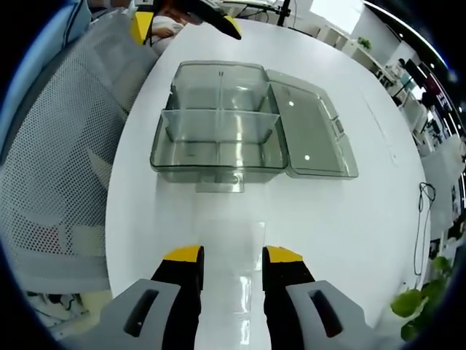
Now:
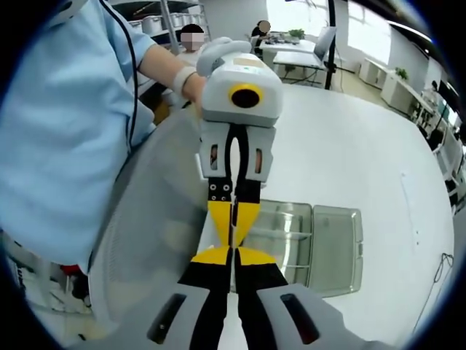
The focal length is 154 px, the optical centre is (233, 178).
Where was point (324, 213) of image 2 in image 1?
[281, 82]
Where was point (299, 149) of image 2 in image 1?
[245, 49]
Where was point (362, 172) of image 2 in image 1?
[318, 76]
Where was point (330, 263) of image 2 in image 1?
[306, 135]
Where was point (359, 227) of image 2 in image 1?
[329, 107]
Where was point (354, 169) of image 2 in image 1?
[309, 72]
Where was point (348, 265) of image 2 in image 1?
[331, 144]
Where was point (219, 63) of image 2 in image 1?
out of view
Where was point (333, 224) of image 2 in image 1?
[296, 95]
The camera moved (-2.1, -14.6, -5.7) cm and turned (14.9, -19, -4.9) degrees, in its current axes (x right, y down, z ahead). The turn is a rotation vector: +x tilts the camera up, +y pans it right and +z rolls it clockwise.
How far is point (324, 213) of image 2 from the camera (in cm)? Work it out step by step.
Match in image 1: (281, 82)
Lens distortion: too large to triangulate
Estimated depth ≈ 24.1 cm
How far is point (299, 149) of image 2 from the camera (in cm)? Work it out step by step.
Match in image 1: (245, 49)
Lens distortion: too large to triangulate
Estimated depth ≈ 36.6 cm
